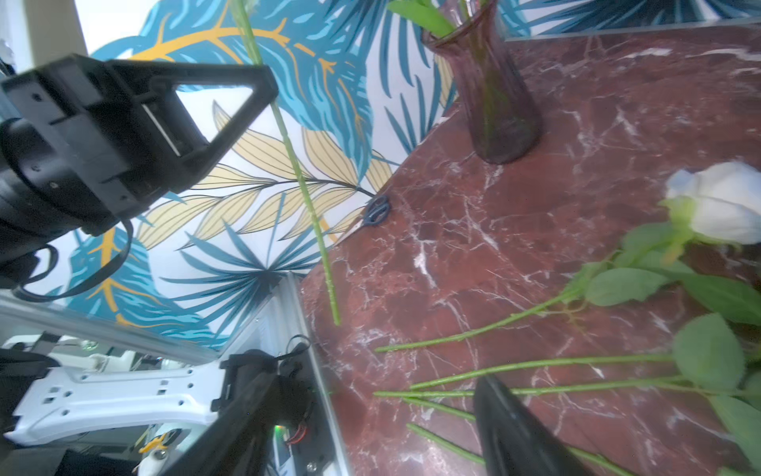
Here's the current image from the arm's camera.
In a top-to-bottom list of what's in the photo, would the dark purple vase at pixel (503, 114) be placed ahead of the green stem at pixel (656, 357)?
(A) no
(B) yes
(B)
Which side of the image is free of the dark purple vase at pixel (503, 114), left or right?
(A) left
(B) right
(A)
Choose false or true: the dark purple vase at pixel (503, 114) is to the left of the green stem at pixel (656, 357).
(A) false
(B) true
(B)
If a function returns true when its first argument is farther from the camera, does `check(the dark purple vase at pixel (503, 114), the green stem at pixel (656, 357))` return true?
(A) no
(B) yes
(B)
Would the green stem at pixel (656, 357) be cut away before the middle if you cropped the photo bit by bit from its right side?
(A) yes
(B) no
(A)
